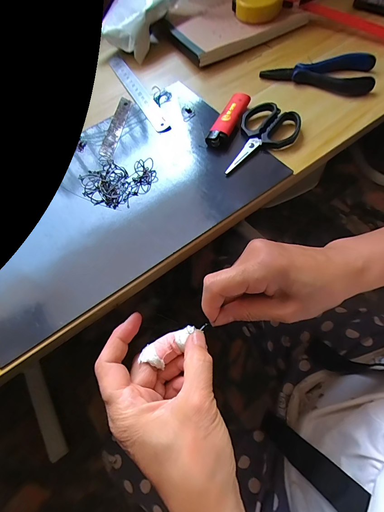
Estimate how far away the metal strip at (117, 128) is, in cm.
32.3
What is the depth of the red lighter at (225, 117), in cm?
29.8
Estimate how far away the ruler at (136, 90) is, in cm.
34.8
